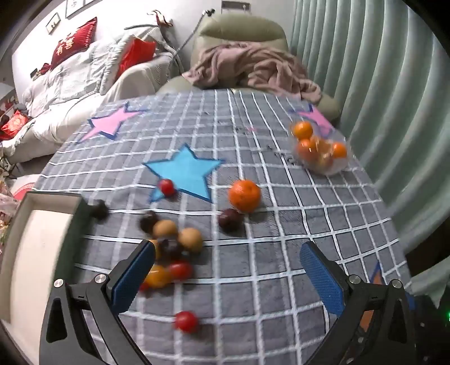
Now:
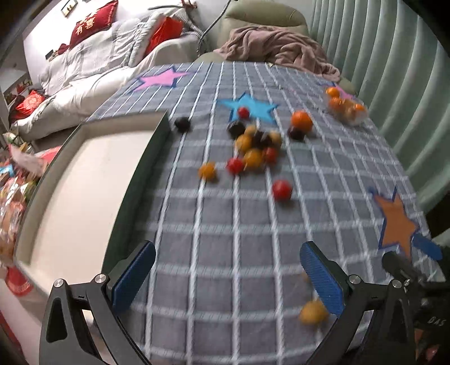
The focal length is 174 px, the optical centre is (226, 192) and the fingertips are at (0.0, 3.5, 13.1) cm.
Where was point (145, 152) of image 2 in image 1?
[62, 249]
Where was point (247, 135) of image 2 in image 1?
[156, 237]
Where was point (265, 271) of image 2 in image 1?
out of view
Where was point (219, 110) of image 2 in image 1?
[143, 182]
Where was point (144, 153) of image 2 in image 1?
[61, 250]
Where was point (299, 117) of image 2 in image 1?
[239, 191]
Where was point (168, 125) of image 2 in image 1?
[86, 208]
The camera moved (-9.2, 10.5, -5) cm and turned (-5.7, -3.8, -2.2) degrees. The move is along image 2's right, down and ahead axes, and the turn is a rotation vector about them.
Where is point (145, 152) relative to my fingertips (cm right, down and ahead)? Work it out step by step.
In image 1: (62, 249)
Lens distortion: too large to triangulate
Depth ≈ 18.7 cm
Right of the camera ≈ -9.7 cm
Down from the camera ≈ -4.7 cm
Offset = (right, down, depth) - fingertips = (-9.7, -4.7, 18.7) - (0.0, 3.5, 13.1) = (-9.7, -8.2, 5.6) cm
If I closed now, would that point be between the fingertips? no
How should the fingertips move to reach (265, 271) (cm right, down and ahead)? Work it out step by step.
In image 1: out of view, so can't triangulate
Depth ≈ 14.6 cm
Right of the camera ≈ 3.6 cm
Down from the camera ≈ 7.3 cm
Offset = (right, down, depth) - fingertips = (3.6, 7.3, 14.6) - (0.0, 3.5, 13.1) = (3.6, 3.8, 1.5) cm
If I closed now, would that point be between the fingertips? no
